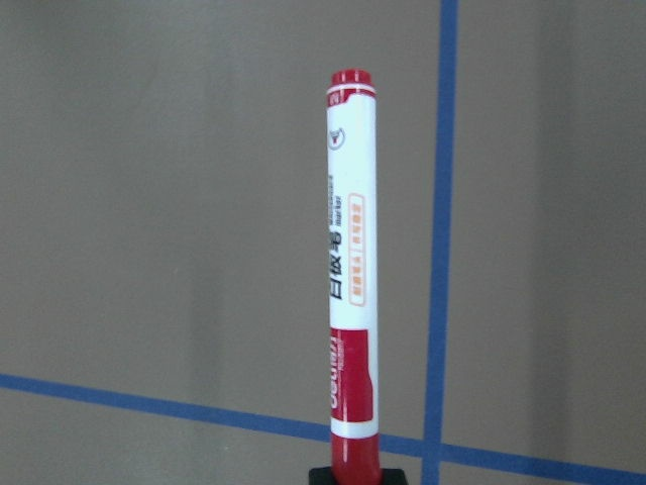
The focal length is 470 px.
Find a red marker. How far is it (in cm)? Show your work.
Location: (350, 93)
Edge pixels: (330, 277), (377, 276)
Span in pixels = sqrt((377 - 330)^2 + (277 - 276)^2) = 47 px
Physical span ≈ 1.3 cm
Depth = focal length * physical span / span in pixels = 470 * 1.3 / 47 = 13.0 cm
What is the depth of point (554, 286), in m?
0.257
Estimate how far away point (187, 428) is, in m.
0.308
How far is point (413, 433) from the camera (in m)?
0.273
